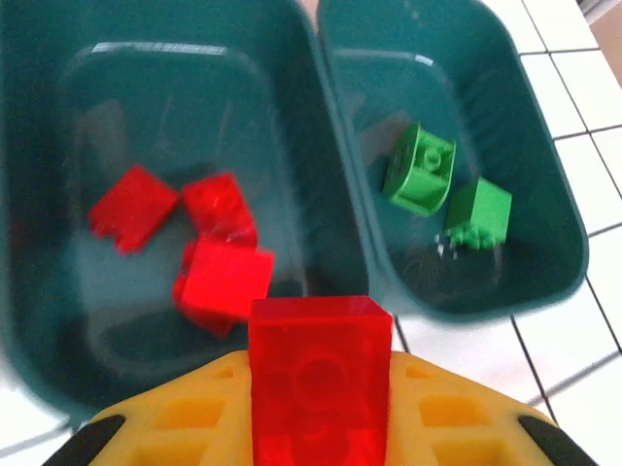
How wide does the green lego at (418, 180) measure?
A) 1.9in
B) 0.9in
A)
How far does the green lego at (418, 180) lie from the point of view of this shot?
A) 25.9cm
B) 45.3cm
A)
